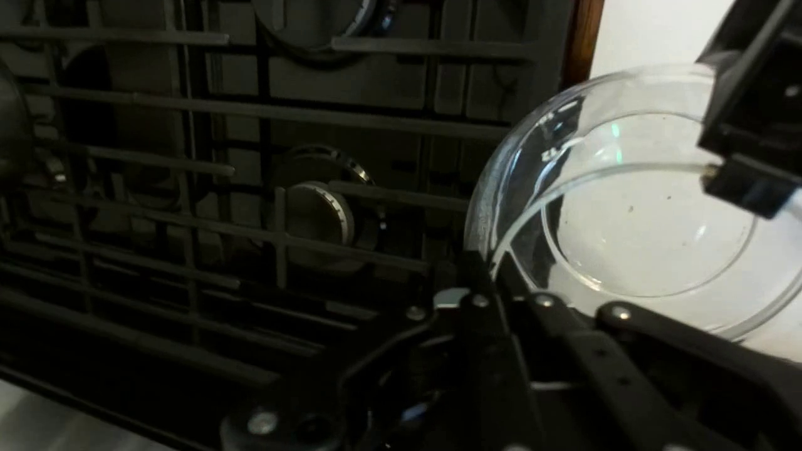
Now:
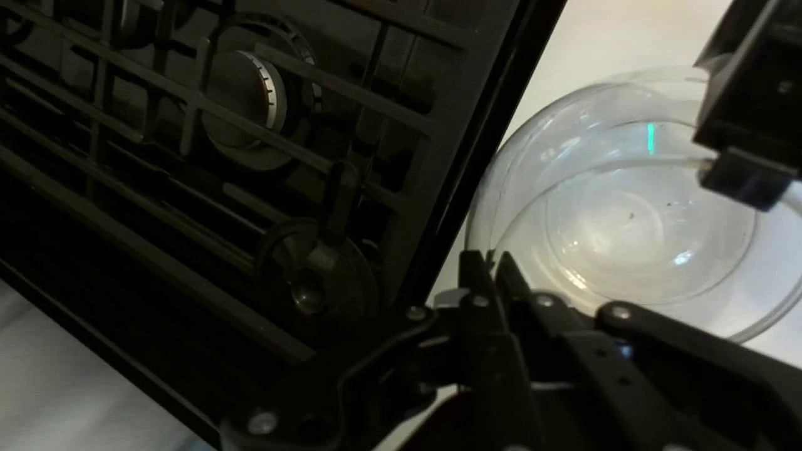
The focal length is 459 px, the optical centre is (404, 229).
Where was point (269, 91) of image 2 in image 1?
[338, 211]
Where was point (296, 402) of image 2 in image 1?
on the gripper
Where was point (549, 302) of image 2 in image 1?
on the gripper
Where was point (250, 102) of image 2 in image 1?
[319, 222]
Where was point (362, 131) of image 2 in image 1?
[432, 221]
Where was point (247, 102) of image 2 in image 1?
[317, 222]
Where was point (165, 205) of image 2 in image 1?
[270, 333]
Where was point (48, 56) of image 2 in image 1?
[124, 232]
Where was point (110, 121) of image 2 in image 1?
[205, 276]
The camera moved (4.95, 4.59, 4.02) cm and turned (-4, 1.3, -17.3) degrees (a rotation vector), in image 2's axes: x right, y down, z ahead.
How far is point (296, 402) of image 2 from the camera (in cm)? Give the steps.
In image 1: it moves with the camera, so can't triangulate
Estimated depth ≈ 8.9 cm
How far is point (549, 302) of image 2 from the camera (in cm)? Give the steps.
In image 1: it moves with the camera, so can't triangulate
Estimated depth ≈ 12.7 cm
